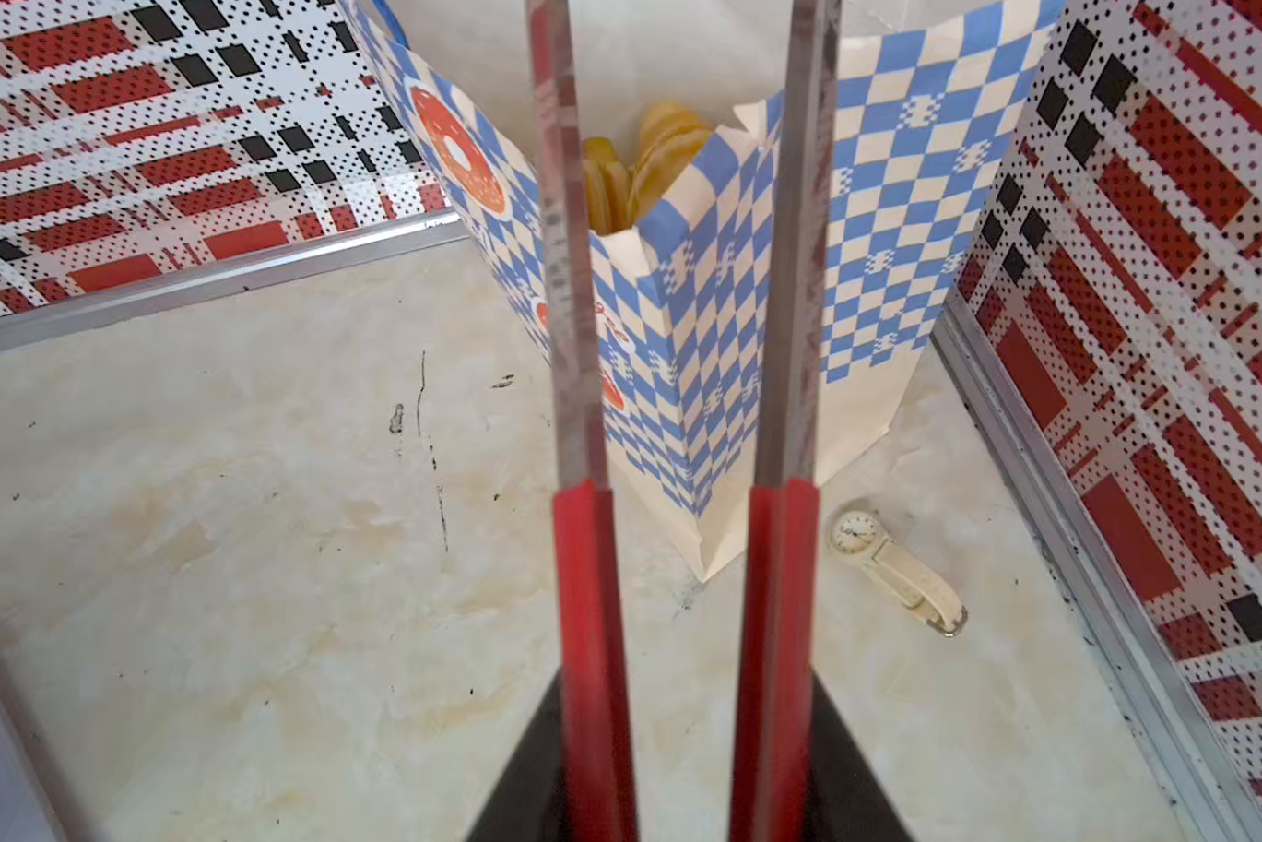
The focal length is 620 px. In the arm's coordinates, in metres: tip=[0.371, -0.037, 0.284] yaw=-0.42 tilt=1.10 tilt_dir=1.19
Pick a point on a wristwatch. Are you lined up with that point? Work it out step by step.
Wristwatch: at (896, 564)
Going straight down, the gripper lands at: (674, 701)
Gap right in the image ~ 0.101 m
Gap up in the image ~ 0.091 m
Image right, in the arm's axes = (cos(yaw), sin(yaw)) = (cos(-0.42), sin(-0.42)) = (0.913, -0.408)
Image up, in the arm's axes = (-sin(yaw), cos(yaw)) = (0.408, 0.913)
Move = gap right * image right + gap up * image up = 0.101 * (0.913, -0.408) + 0.091 * (0.408, 0.913) = (0.129, 0.042) m
New position = tip + move = (0.371, -0.037) + (0.129, 0.042) = (0.500, 0.005) m
Distance to move = sqrt(0.129**2 + 0.042**2) = 0.136 m
Lined up (within 0.02 m)? 0.136 >= 0.02, so no
